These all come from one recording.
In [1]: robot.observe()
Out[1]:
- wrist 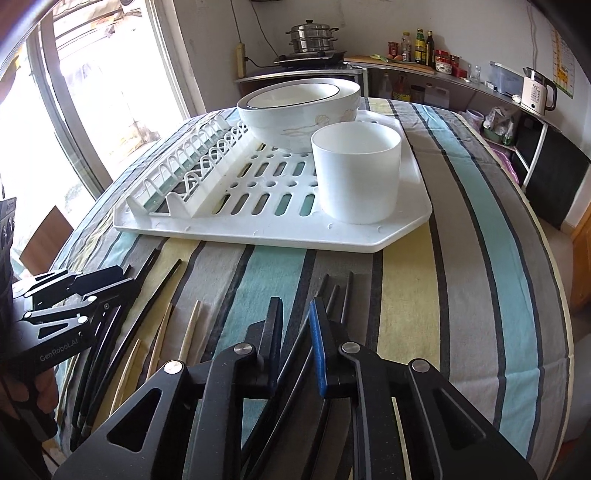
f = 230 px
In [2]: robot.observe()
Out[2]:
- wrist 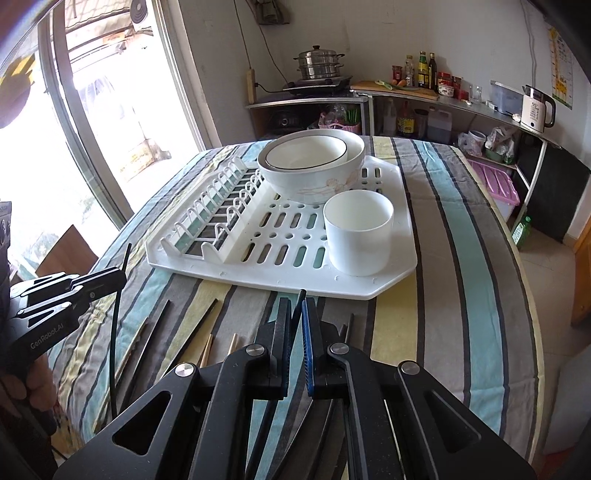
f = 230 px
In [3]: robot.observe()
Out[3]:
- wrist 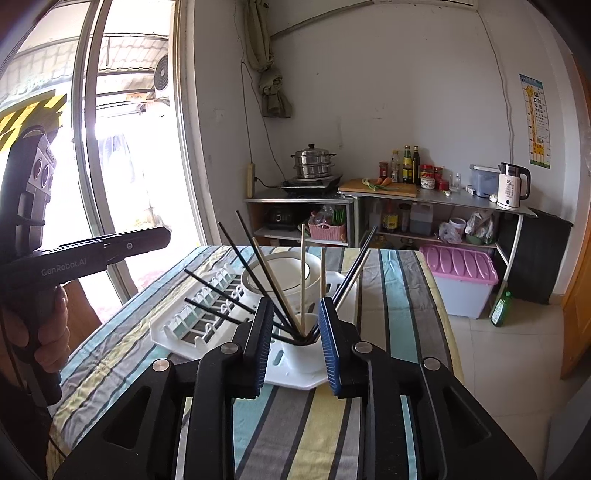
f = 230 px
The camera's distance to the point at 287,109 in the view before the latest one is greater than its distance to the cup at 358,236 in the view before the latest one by 106.6 centimeters.
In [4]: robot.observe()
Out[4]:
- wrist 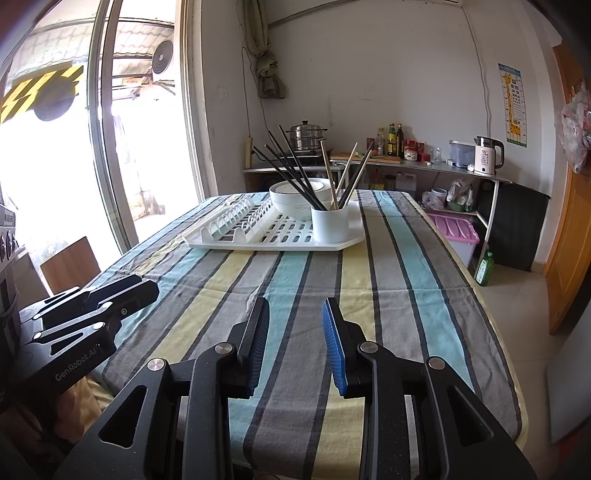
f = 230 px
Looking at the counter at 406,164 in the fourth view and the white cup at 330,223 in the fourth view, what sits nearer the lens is the white cup.
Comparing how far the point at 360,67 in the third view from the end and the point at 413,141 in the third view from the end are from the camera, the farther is the point at 360,67 in the third view from the end.
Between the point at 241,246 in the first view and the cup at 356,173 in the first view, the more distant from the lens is the point at 241,246 in the first view.
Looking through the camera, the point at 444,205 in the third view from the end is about 28.9 centimeters away.
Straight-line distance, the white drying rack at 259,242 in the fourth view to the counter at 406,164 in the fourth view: 112.3 centimeters.
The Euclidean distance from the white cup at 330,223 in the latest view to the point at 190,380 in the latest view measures 35.3 centimeters.
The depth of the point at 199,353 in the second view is 20.4 centimeters.
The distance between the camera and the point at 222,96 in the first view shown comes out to 103.6 centimeters.
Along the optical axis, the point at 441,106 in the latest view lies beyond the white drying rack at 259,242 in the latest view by 73.4 centimeters.
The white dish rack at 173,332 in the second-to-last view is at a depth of 35.7 centimeters.
